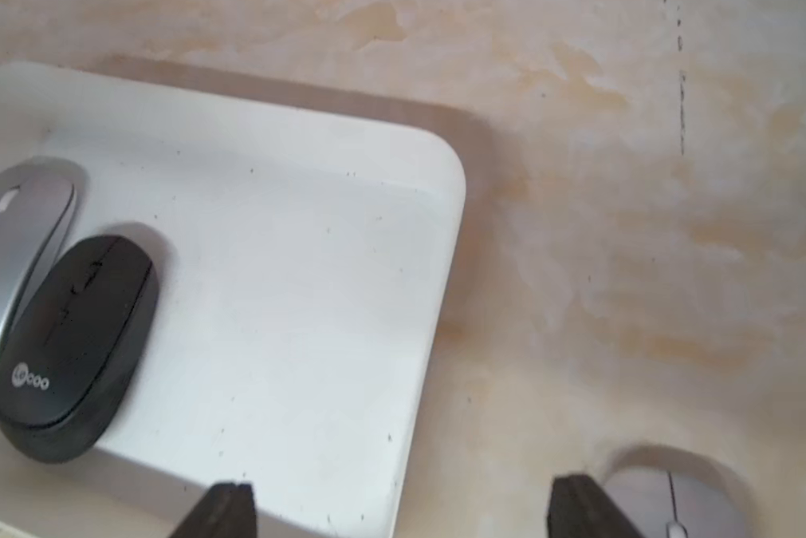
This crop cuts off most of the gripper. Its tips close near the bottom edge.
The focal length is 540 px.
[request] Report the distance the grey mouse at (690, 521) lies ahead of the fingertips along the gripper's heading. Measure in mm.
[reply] 66
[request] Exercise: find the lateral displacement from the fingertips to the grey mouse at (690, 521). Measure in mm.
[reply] right 107
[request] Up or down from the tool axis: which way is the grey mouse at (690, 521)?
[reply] down
